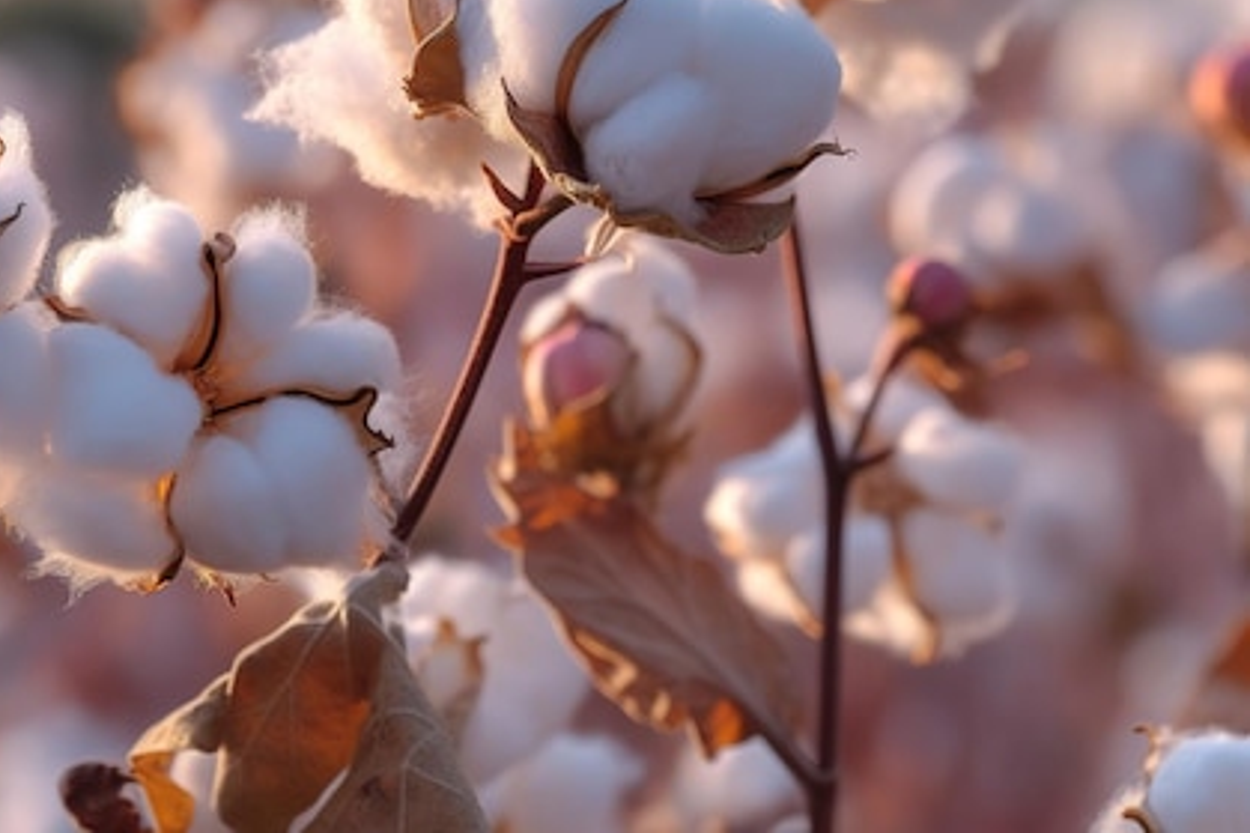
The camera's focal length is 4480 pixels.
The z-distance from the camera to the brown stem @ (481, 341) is 34 inches.
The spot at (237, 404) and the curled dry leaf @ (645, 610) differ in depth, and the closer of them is the spot at (237, 404).
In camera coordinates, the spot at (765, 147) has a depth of 33 inches.
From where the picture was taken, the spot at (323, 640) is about 35 inches away.
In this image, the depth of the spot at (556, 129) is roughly 34 inches.
